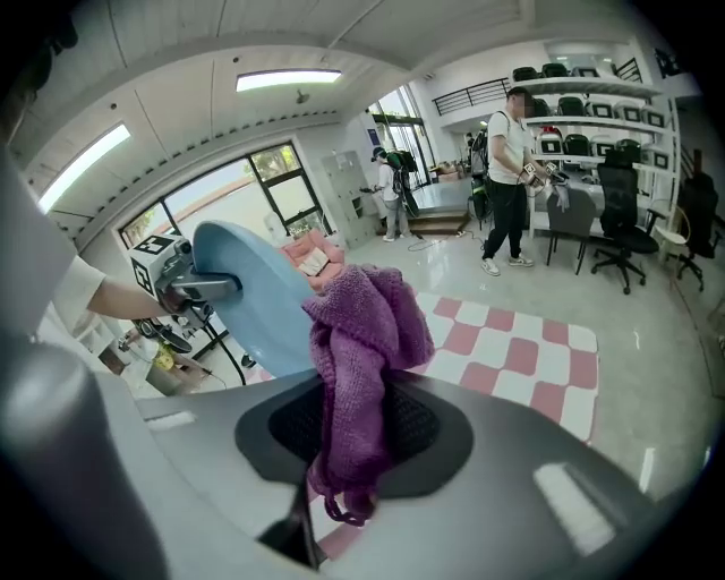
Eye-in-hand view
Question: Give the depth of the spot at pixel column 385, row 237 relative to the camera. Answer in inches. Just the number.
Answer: 130.2

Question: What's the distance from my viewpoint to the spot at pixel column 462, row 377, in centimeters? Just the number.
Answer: 28.6

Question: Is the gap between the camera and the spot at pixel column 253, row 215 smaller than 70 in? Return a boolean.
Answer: false

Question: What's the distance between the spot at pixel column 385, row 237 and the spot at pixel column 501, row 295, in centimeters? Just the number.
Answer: 239.4

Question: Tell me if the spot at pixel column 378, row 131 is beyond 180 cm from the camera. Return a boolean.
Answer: true

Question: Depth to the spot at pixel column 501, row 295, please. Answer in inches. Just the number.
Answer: 50.4

